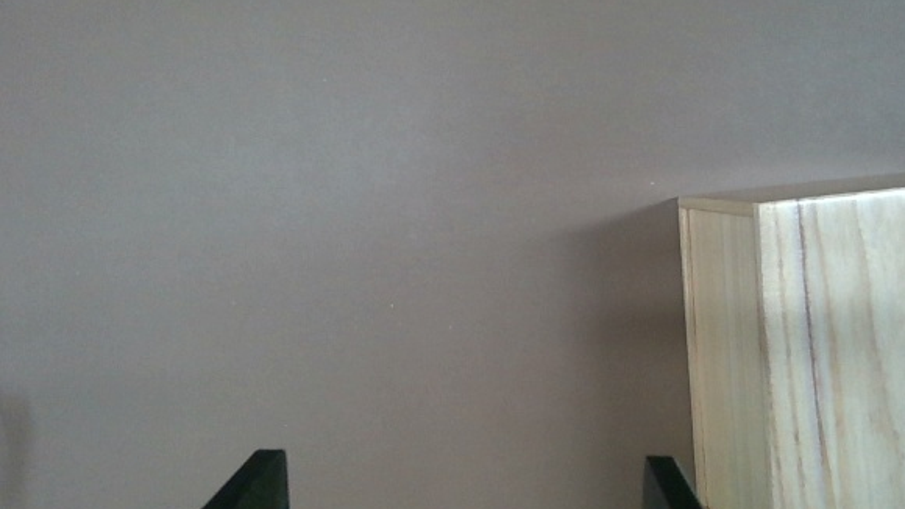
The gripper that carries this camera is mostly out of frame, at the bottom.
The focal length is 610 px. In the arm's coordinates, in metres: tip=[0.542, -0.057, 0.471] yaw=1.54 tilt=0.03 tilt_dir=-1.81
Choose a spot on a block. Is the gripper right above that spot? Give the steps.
Block: at (840, 298)
Going straight down, the gripper lands at: (507, 284)
Gap right in the picture ≈ 0.240 m
Gap up in the picture ≈ 0.011 m (measured parallel to the ground, though from here the point appears below the landing spot)
Picture right, in the arm's axes = (cos(yaw), sin(yaw)) = (cos(1.54), sin(1.54)) = (0.031, 1.000)
Picture up, in the arm's axes = (-sin(yaw), cos(yaw)) = (-1.000, 0.031)
Move = gap right × picture right + gap up × picture up = 0.240 × (0.031, 1.000) + 0.011 × (-1.000, 0.031) = (-0.004, 0.240) m
Target = tip + move = (0.542, -0.057) + (-0.004, 0.240) = (0.538, 0.183) m
Length of the move = √((-0.004)² + 0.240²) = 0.240 m
Lined up (within 0.02 m)? 0.240 ≥ 0.02, so no
